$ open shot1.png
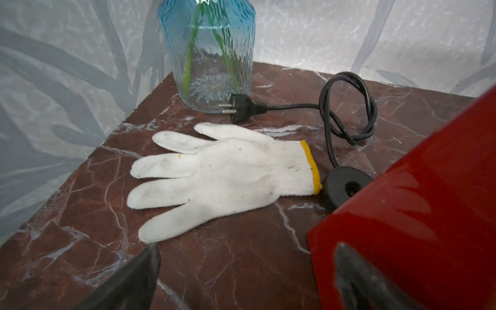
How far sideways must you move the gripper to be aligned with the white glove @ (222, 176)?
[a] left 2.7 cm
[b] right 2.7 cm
[a] left 2.7 cm
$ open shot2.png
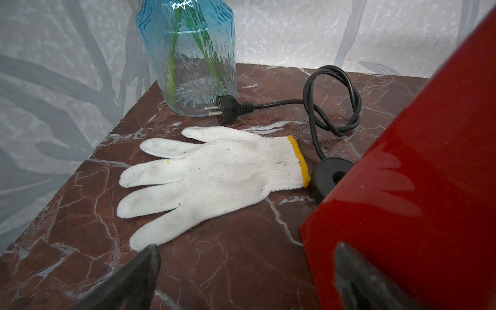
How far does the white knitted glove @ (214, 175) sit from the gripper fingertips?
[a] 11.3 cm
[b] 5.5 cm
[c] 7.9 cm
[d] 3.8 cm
[a] 11.3 cm
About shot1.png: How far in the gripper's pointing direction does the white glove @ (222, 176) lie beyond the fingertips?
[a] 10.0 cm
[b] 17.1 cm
[a] 10.0 cm
